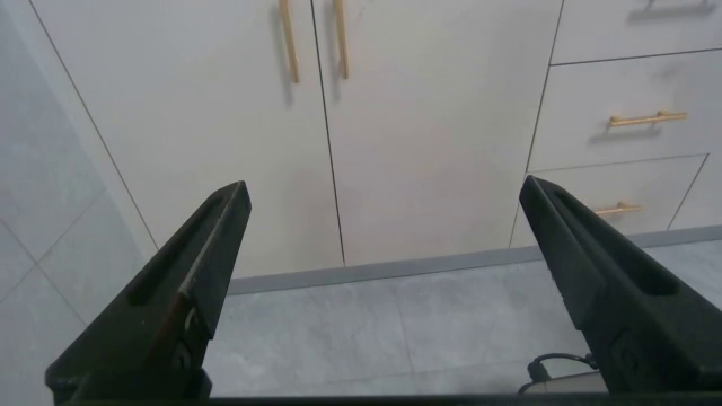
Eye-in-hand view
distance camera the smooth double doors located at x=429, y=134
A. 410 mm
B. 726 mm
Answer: B
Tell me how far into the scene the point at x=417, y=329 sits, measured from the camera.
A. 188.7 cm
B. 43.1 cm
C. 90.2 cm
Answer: C
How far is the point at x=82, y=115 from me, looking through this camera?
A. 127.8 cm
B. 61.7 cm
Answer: B
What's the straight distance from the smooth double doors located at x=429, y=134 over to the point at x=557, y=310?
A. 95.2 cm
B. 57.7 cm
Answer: B
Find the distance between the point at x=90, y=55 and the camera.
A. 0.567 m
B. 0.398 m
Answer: A
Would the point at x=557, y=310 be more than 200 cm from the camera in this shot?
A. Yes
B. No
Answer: B
